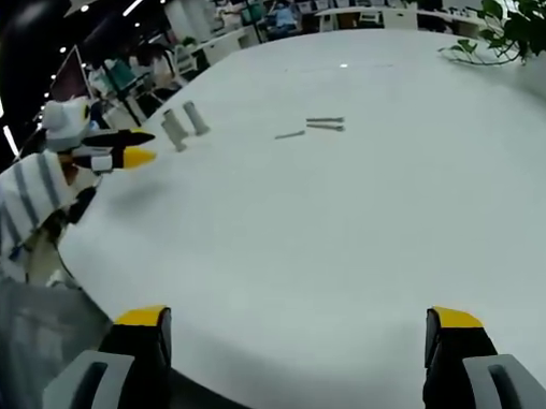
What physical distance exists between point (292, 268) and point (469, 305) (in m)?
0.142

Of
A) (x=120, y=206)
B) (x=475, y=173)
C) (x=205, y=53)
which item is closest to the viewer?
(x=475, y=173)

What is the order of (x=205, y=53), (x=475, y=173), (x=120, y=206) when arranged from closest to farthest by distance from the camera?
(x=475, y=173) < (x=120, y=206) < (x=205, y=53)

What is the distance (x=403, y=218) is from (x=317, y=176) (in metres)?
0.096

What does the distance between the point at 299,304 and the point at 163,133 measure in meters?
0.492

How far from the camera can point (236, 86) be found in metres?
0.520

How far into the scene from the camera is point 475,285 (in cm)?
11.0

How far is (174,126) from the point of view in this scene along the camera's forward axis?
38.9 centimetres

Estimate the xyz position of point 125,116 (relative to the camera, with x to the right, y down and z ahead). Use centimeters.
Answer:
(-136.8, -80.7, 165.5)

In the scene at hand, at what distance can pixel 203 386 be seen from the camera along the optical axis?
0.129 meters

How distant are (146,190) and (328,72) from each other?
0.419 meters

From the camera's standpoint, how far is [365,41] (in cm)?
55.5

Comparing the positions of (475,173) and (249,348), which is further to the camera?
(475,173)

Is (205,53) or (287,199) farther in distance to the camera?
(205,53)

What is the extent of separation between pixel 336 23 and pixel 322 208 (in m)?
4.860

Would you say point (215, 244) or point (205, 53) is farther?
point (205, 53)

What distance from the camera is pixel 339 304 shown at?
0.473 ft

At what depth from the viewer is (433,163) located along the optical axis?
0.190 metres

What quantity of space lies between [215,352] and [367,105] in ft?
1.140

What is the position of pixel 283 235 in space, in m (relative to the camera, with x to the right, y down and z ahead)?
(0.009, 0.027, 0.197)

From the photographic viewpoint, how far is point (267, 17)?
320.0 centimetres

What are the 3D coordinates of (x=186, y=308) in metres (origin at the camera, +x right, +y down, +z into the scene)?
(-0.080, 0.092, 0.179)

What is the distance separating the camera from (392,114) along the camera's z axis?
0.260 metres
